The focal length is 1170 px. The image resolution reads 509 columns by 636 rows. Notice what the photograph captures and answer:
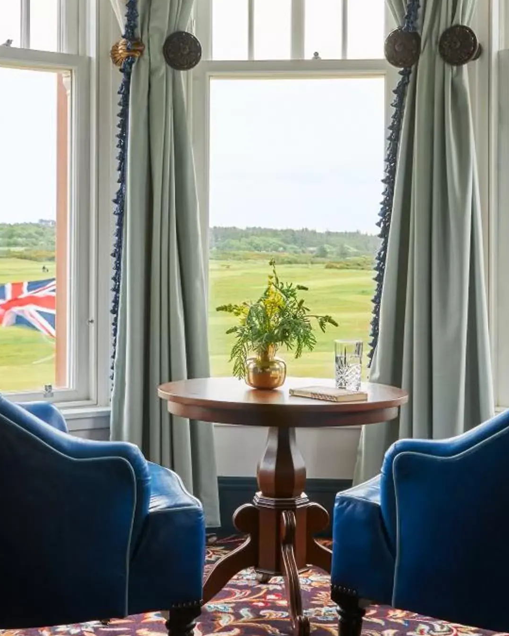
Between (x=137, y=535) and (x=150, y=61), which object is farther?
(x=150, y=61)

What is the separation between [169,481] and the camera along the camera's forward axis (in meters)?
3.30

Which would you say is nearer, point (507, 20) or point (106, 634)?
point (106, 634)

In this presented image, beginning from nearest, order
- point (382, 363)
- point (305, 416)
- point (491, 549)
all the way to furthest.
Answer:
point (491, 549) → point (305, 416) → point (382, 363)

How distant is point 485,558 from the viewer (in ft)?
9.27

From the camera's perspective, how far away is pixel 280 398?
3.65 m

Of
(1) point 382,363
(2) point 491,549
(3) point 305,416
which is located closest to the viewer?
(2) point 491,549

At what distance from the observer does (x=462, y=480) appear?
283cm

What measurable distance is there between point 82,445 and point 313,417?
0.87 m

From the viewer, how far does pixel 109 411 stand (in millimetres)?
4618

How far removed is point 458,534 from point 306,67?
94.7 inches

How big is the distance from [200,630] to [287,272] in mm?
1685

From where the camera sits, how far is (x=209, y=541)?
4521 mm

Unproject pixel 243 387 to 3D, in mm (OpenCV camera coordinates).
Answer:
(-35, 223, 3886)

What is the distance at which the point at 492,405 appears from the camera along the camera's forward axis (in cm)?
431

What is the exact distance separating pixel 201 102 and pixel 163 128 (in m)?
0.33

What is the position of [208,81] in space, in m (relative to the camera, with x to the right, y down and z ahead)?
(-0.19, -0.97, 4.75)

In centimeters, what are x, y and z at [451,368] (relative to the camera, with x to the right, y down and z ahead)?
(72, 18, 432)

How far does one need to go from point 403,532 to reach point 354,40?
2394 mm

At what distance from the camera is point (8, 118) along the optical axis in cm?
451

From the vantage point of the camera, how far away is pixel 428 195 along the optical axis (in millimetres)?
4353

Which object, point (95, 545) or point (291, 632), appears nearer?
point (95, 545)

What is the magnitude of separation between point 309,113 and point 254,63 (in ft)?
1.01
